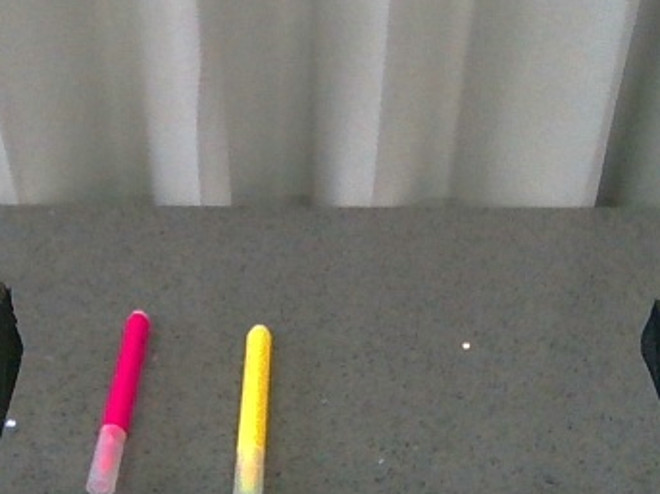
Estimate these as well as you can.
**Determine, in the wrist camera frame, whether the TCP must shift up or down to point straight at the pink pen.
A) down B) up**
A) down

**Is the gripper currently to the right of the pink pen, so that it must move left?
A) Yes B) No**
A) Yes

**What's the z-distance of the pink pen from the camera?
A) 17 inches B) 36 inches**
A) 17 inches

